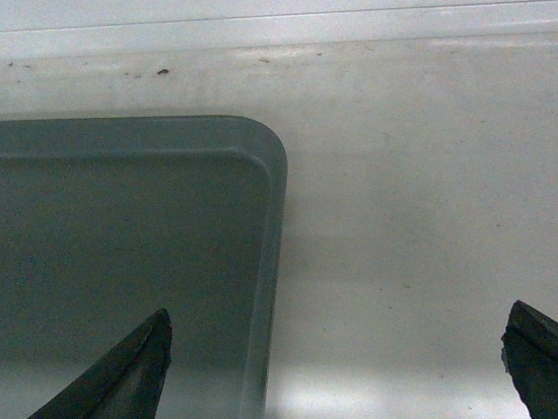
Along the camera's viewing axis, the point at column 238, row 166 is 187 mm out.
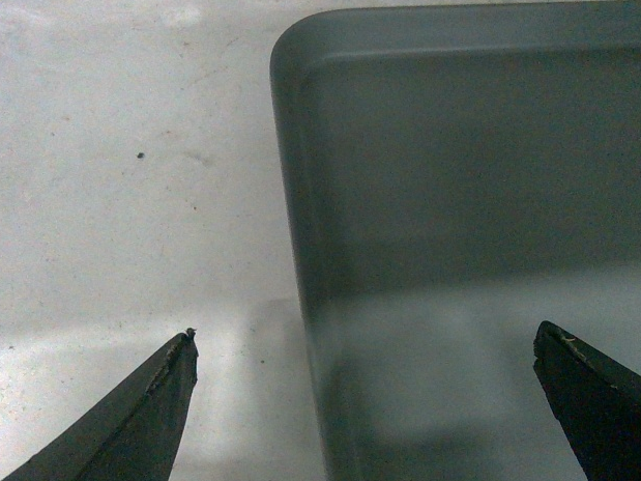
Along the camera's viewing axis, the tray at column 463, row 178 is 153 mm out.
